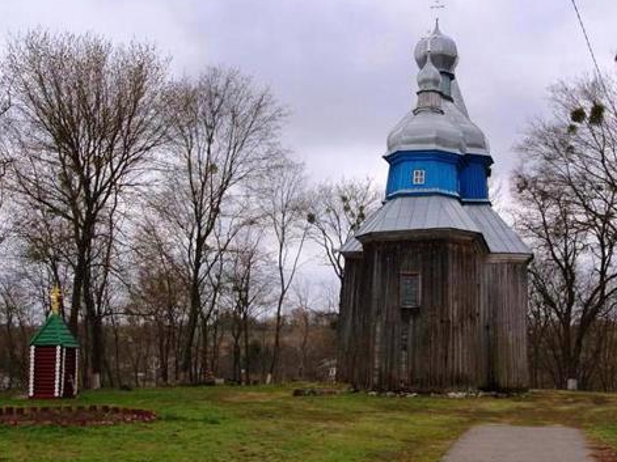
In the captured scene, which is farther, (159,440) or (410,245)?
(410,245)

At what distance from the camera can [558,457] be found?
48.8 ft

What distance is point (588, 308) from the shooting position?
4501 centimetres

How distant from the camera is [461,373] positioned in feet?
101

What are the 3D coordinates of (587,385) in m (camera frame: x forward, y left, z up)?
(55.55, -17.51, -9.70)

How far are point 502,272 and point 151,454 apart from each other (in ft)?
80.0

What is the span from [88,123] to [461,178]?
1644 cm

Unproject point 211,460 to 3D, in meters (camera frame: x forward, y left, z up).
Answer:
(13.11, 1.44, -3.40)

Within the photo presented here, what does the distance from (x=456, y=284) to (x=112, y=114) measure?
44.0 ft

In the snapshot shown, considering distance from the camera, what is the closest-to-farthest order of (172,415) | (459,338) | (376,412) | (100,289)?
(172,415) < (376,412) < (459,338) < (100,289)

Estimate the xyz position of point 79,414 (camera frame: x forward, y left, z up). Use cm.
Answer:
(1762, 458, -367)

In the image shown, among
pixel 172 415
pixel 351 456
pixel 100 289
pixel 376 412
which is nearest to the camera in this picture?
pixel 351 456

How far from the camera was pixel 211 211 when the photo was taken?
128ft

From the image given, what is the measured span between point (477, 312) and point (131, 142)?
1384cm

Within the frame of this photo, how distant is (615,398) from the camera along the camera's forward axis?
33.4m

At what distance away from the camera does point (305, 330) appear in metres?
67.6

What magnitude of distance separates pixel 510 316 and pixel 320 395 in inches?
346

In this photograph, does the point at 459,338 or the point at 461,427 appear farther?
the point at 459,338

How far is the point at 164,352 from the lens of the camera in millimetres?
52996

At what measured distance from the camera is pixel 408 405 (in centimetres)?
2738

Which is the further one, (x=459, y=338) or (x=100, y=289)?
(x=100, y=289)

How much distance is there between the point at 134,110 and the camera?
30433 mm

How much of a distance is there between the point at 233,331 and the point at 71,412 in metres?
37.0
